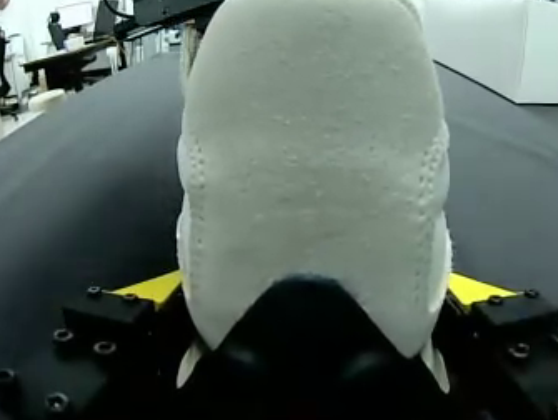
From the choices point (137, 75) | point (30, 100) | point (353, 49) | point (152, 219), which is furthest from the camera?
point (30, 100)

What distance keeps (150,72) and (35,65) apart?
1.375 meters

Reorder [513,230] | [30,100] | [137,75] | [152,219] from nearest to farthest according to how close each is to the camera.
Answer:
[513,230] < [152,219] < [137,75] < [30,100]

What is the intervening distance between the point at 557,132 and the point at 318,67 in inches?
14.53

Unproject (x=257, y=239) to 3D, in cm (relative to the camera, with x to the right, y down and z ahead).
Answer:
(-0.5, 0.6, 7.3)

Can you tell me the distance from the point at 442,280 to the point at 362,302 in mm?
22

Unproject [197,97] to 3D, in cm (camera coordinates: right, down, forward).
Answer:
(-1.8, -2.4, 7.1)

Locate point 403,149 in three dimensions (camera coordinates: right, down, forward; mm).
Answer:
(25, -12, 66)

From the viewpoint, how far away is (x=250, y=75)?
0.216 feet

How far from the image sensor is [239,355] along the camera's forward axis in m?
0.071

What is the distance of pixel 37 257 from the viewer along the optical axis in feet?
0.566

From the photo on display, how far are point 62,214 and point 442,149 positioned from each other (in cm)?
23.4

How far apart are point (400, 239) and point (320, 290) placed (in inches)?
0.78

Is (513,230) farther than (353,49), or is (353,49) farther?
(513,230)

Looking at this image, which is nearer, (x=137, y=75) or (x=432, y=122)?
(x=432, y=122)

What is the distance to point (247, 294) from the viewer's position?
0.077 metres

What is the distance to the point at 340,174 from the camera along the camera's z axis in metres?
0.066

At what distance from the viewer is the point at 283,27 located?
2.45 inches

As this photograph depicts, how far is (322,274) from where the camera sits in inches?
2.84

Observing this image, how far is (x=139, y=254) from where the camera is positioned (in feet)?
0.589

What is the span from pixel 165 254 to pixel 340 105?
143mm

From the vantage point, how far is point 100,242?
0.188 meters

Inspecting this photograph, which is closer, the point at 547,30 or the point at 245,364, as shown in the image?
the point at 245,364
